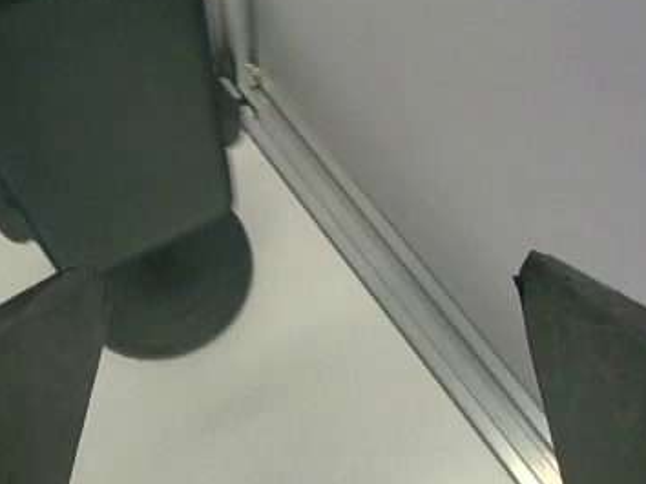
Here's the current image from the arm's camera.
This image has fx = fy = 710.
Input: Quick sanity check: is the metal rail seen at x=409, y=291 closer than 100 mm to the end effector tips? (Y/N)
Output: N
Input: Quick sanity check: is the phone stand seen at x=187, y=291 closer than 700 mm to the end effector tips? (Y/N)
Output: Y
